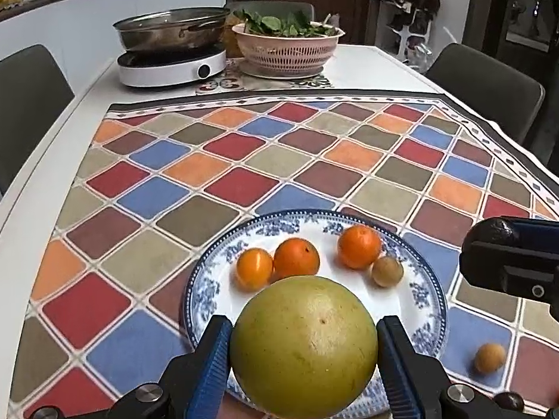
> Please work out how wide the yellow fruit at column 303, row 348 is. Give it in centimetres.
4.3
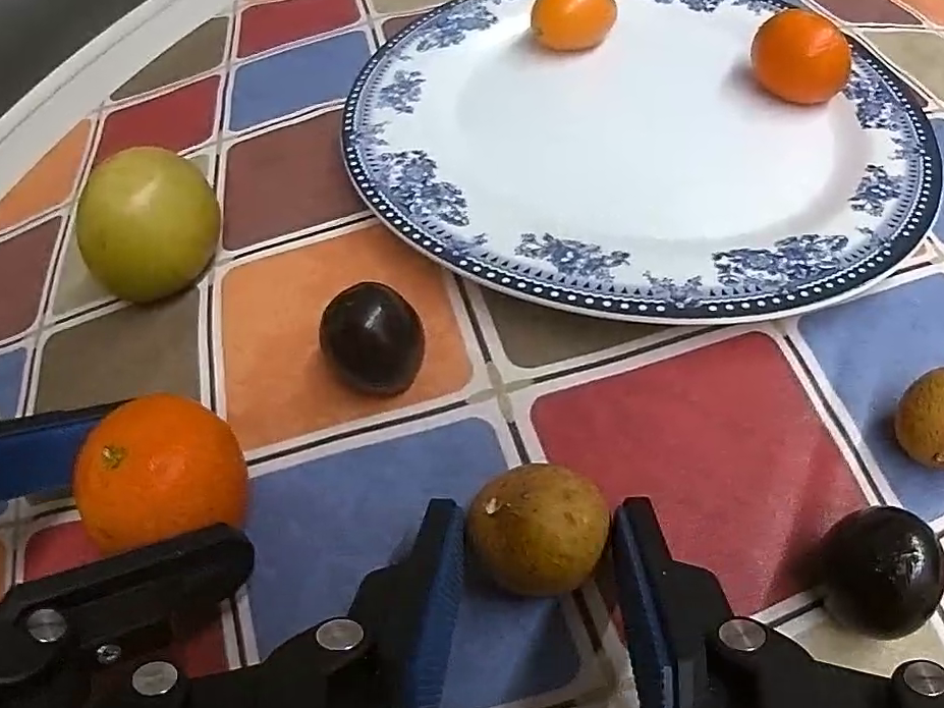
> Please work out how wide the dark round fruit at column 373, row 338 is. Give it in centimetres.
2.8
